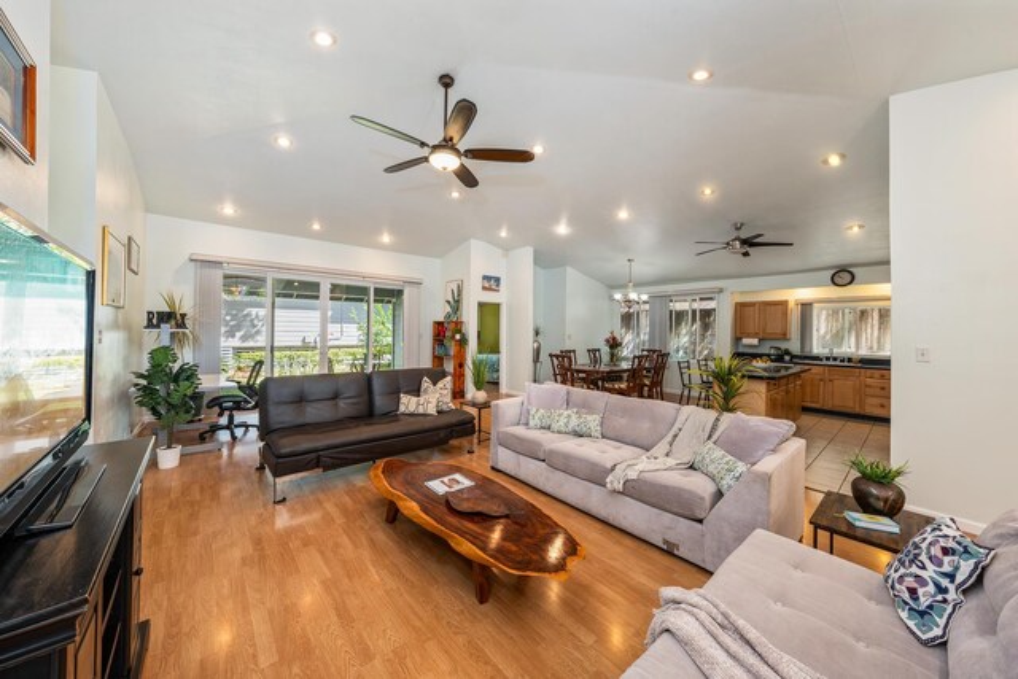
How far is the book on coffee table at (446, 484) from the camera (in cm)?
252.0
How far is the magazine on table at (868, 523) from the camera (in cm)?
194.4
